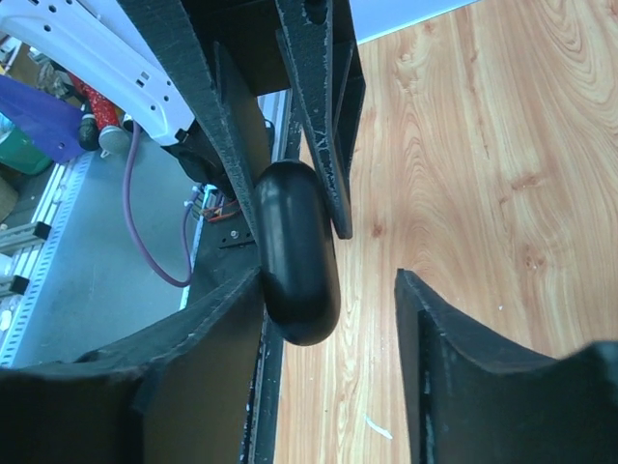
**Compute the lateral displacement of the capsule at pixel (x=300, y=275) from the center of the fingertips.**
Something like 0.8cm left.

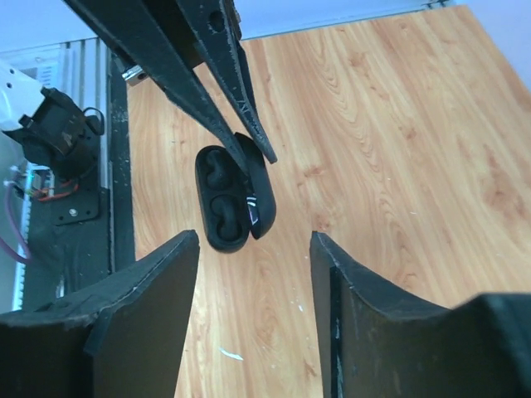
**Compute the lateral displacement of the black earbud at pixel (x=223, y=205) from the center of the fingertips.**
Something like 1.7cm left.

